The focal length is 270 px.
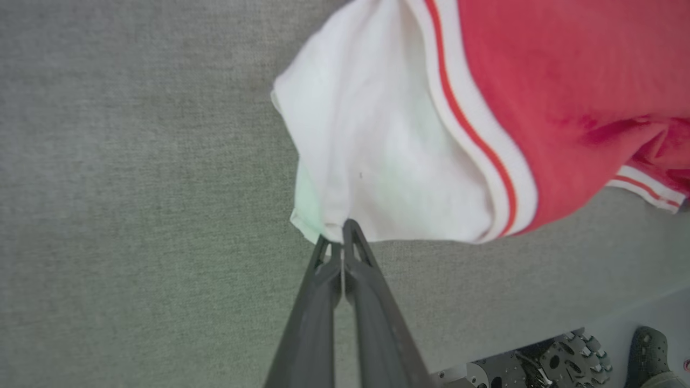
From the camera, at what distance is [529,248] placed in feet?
0.509

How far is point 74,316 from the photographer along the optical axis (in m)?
0.108

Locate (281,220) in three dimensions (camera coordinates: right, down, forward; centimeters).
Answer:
(-2.8, 1.7, 12.2)

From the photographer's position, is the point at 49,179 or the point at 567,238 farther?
the point at 567,238

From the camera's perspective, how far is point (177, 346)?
0.391ft

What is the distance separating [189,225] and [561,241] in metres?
0.210

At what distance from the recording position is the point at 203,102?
0.111 meters

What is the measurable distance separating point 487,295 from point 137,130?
0.645 feet

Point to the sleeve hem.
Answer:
(518, 181)

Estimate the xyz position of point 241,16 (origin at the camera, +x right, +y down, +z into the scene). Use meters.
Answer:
(-0.043, -0.072, 0.112)

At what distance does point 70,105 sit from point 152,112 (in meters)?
0.031

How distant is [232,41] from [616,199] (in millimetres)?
248

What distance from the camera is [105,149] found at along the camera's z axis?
0.105 meters

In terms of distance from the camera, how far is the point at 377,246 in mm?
133

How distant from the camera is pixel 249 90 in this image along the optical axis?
0.114 m

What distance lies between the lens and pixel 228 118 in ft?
0.371

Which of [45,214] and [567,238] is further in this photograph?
[567,238]
